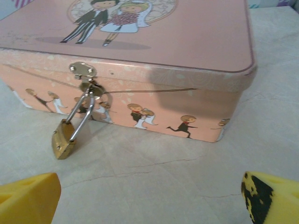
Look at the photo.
Prompt: What's the z-distance of the surface at [152, 106] from the camera? Report lengths in centimeters.
Response: approximately 15.7 cm

Prompt: What's the z-distance of the surface at [188, 89] from the camera? Report lengths in centimeters.
Response: approximately 13.1 cm

Prompt: What's the z-distance of the padlock at [63, 142] from the camera? Report lengths in centimeters.
Response: approximately 16.4 cm

Prompt: What's the z-distance of the surface at [281, 49] from the camera? Report lengths in centimeters.
Response: approximately 27.0 cm

Prompt: What's the z-distance of the surface at [54, 65] from the camera? Report lengths in centimeters.
Response: approximately 14.8 cm

Prompt: What's the z-distance of the surface at [77, 187] from the camera? Report lengths in centimeters.
Response: approximately 16.0 cm

Prompt: Which is closest to the camera between the surface at [82, 78] and the surface at [236, 124]?
Response: the surface at [82, 78]

Prompt: how far the padlock at [63, 142] from the surface at [188, 89]
Report lengths in centimeters.
Response: approximately 11.8 cm

